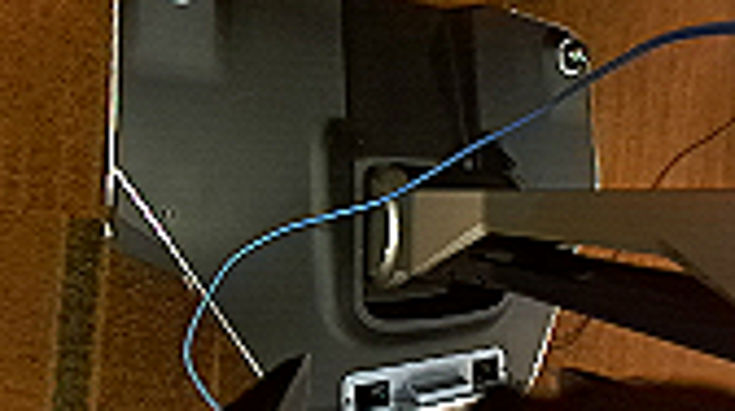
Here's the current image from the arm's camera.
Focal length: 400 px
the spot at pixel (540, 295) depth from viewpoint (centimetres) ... 25.6
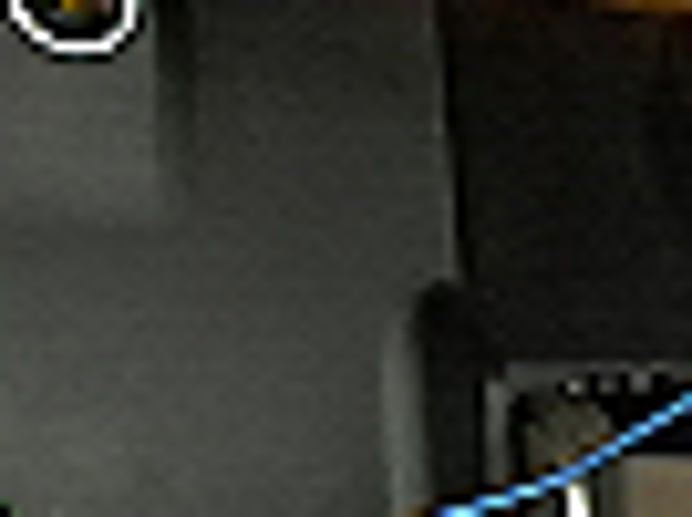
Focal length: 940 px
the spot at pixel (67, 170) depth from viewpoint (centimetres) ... 43.9
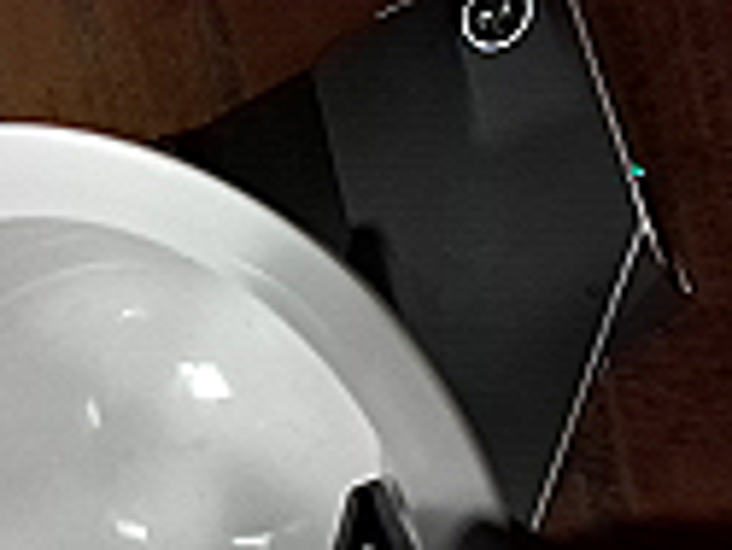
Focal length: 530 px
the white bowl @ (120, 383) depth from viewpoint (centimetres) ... 16.0
